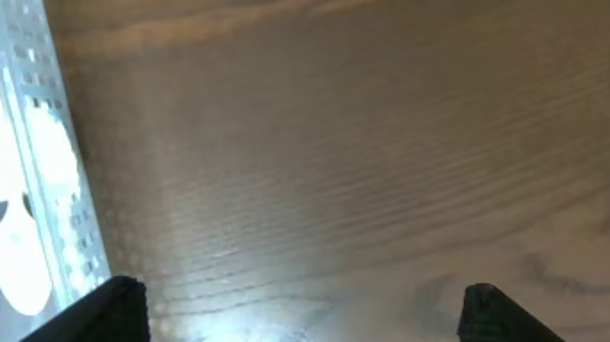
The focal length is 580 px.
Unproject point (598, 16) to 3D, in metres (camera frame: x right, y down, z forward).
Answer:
(0.188, -0.099, 0.362)

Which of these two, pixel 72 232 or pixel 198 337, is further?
pixel 198 337

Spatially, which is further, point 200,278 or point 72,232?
point 200,278

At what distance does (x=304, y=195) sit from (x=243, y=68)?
0.088 metres

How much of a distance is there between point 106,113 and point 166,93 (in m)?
0.040

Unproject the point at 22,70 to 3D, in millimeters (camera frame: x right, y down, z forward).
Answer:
(-144, -52, 290)

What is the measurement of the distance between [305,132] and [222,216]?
0.244 feet

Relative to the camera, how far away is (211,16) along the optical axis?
0.355 meters

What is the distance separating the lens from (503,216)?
0.373 m

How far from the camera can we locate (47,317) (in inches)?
14.52

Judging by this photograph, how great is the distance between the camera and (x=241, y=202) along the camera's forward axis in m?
0.368

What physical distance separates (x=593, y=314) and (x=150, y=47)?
329mm

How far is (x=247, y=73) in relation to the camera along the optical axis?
36.0cm

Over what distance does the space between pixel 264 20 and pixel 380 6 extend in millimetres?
74

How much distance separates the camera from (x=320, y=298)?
1.230ft

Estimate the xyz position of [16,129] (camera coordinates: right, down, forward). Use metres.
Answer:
(-0.138, -0.020, 0.275)

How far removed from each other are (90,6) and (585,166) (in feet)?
1.083

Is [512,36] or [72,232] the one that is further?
[512,36]

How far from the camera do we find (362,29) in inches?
14.13

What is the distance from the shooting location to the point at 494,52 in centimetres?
36.3

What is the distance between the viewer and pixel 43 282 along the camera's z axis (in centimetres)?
36.1
